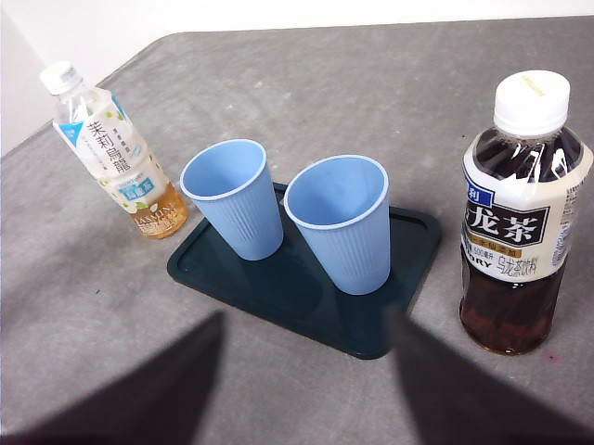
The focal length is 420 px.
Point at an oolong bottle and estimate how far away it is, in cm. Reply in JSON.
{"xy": [520, 213], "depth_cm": 21.0}
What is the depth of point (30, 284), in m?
0.507
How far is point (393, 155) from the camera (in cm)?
49.3
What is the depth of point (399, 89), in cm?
58.1
